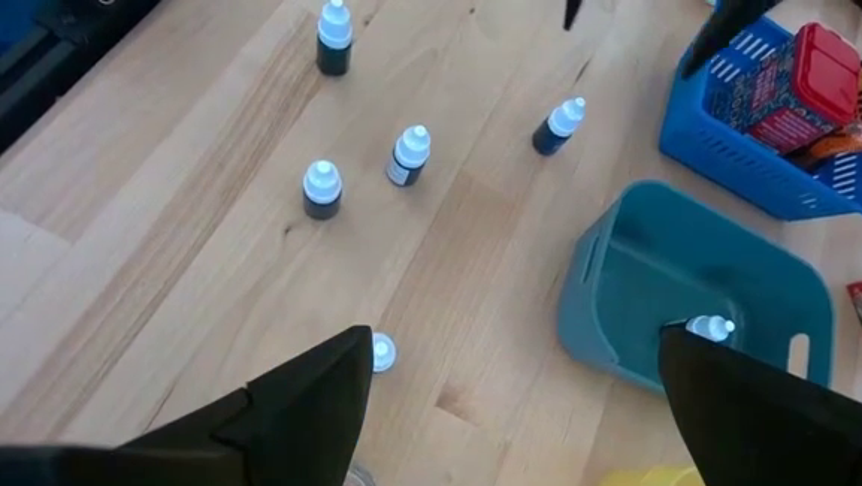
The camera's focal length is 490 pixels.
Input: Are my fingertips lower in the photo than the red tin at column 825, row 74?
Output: Yes
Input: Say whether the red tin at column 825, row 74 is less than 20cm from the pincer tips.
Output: No
